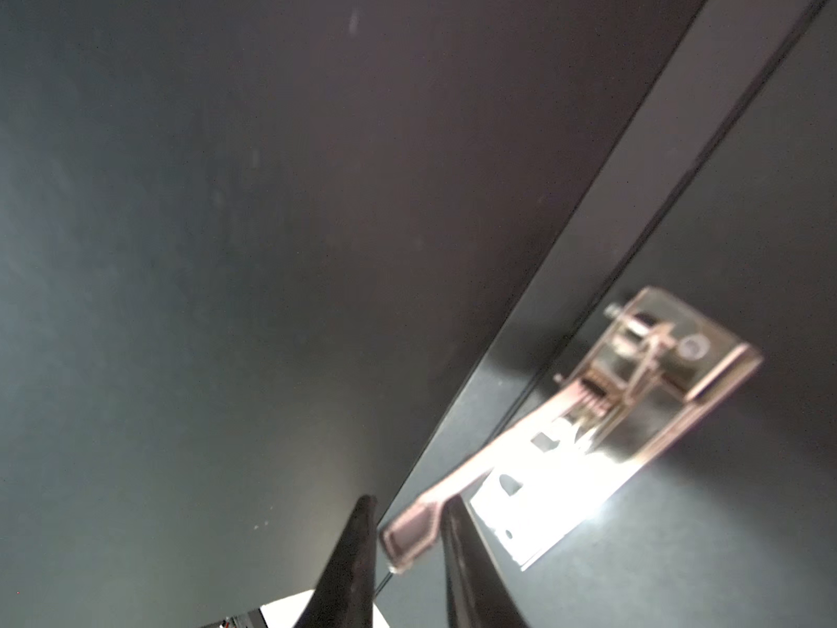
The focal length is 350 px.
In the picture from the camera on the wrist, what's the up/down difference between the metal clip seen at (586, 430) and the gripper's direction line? up by 0.011 m
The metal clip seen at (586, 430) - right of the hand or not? yes
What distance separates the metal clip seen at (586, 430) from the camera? 0.106 m
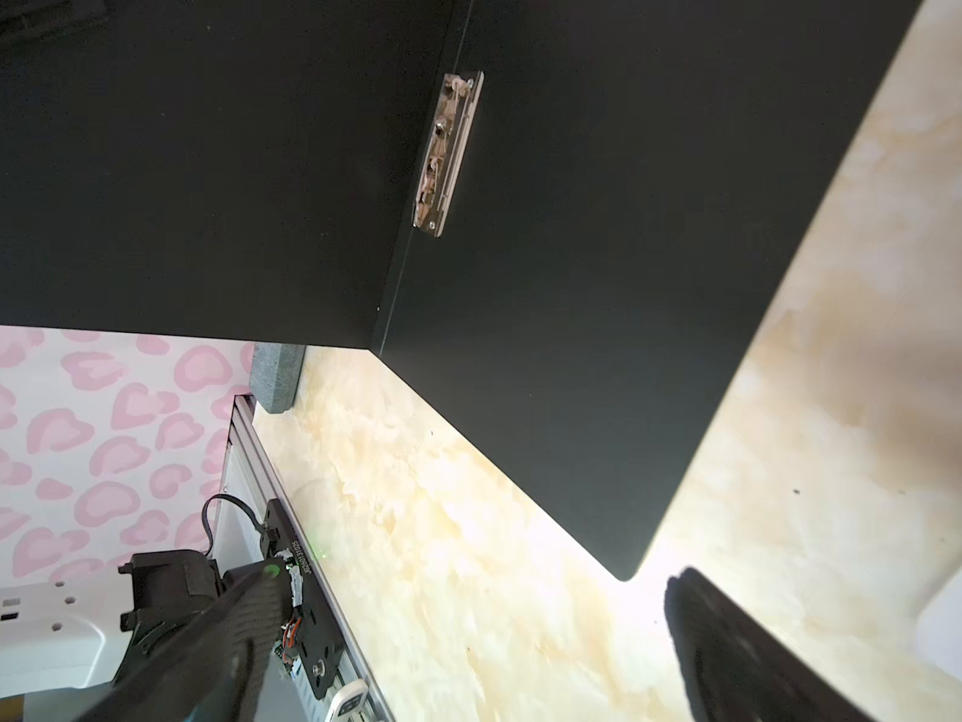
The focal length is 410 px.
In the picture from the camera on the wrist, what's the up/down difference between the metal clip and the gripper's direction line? up by 0.080 m
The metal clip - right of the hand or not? no
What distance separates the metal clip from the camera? 0.284 m
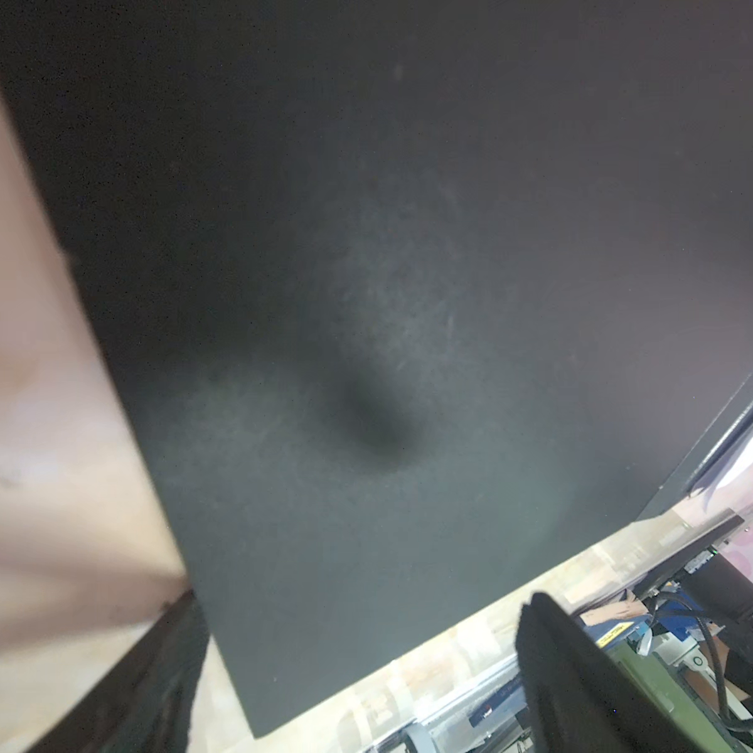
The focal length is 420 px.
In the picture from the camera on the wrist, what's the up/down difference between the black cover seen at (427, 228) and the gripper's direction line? up by 0.078 m
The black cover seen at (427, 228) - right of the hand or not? yes
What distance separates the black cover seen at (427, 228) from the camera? 0.062 m
